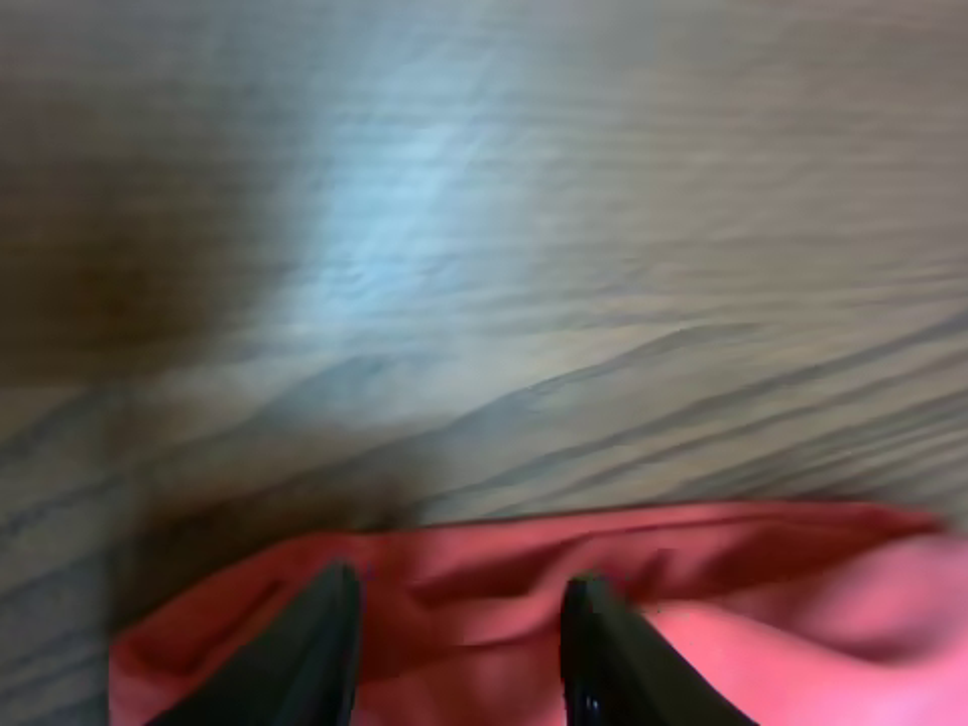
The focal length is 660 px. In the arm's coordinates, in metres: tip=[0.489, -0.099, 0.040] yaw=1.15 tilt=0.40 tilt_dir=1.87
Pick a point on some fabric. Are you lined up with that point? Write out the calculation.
Fabric: at (852, 616)
Where the gripper would land: (392, 477)
Error right in the picture ≈ 0.106 m
Error up in the picture ≈ -0.038 m
Picture right, in the arm's axes = (cos(yaw), sin(yaw)) = (cos(1.15), sin(1.15)) = (0.408, 0.913)
Picture up, in the arm's axes = (-sin(yaw), cos(yaw)) = (-0.913, 0.408)
Move = error right × picture right + error up × picture up = 0.106 × (0.408, 0.913) + (-0.038) × (-0.913, 0.408) = (0.078, 0.081) m
Goal = tip + move = (0.489, -0.099) + (0.078, 0.081) = (0.567, -0.018) m
Length of the move = √(0.078² + 0.081²) = 0.112 m
Lined up (within 0.02 m)? 0.112 ≥ 0.02, so no
